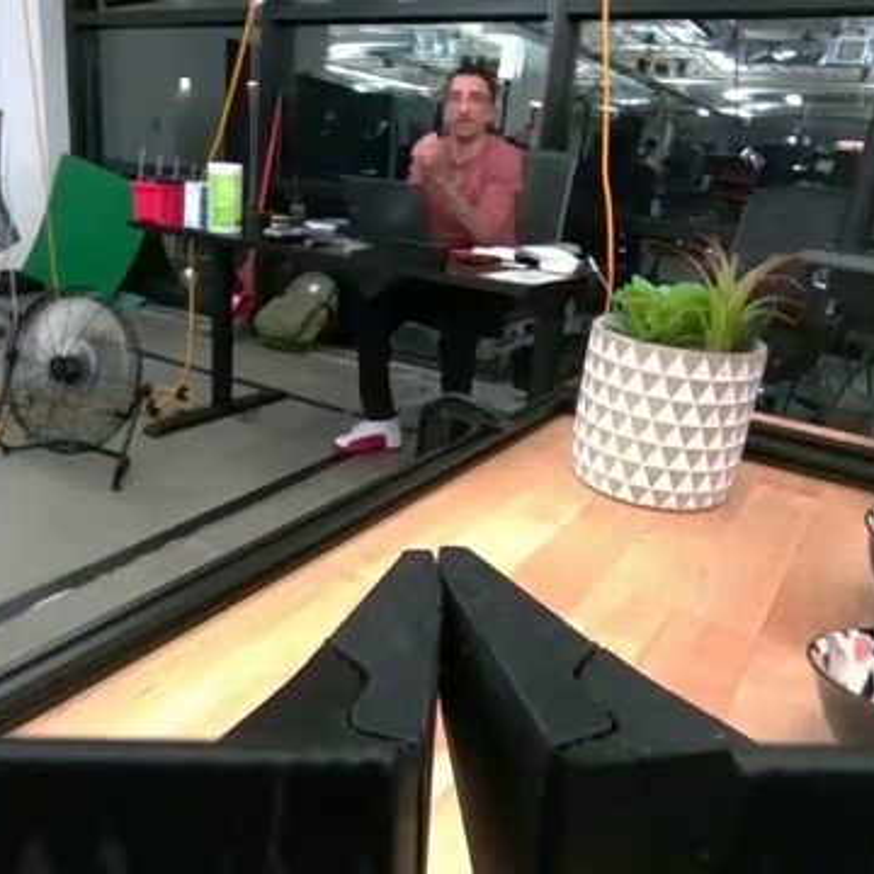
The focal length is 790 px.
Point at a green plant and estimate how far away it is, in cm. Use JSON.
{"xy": [707, 314], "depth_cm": 58.4}
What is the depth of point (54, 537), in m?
2.123
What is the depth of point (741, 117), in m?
3.069
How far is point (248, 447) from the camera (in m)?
2.841
